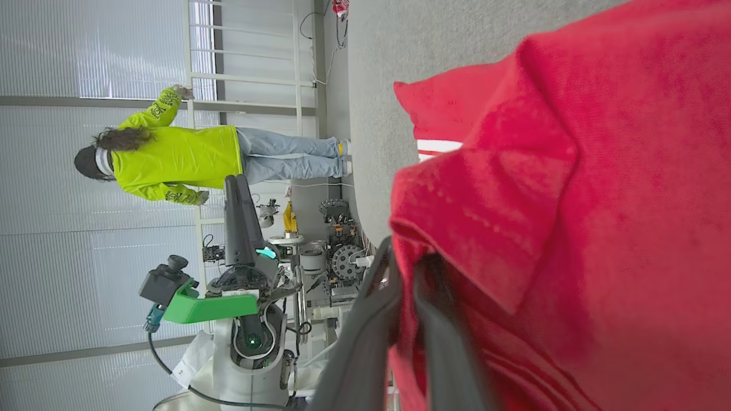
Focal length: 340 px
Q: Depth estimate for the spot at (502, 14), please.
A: About 18.8 cm
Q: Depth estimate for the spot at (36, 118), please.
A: About 263.3 cm
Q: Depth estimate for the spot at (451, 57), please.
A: About 24.2 cm
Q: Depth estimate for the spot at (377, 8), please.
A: About 38.7 cm
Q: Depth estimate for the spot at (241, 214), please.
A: About 35.0 cm
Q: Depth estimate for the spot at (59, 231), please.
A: About 268.0 cm
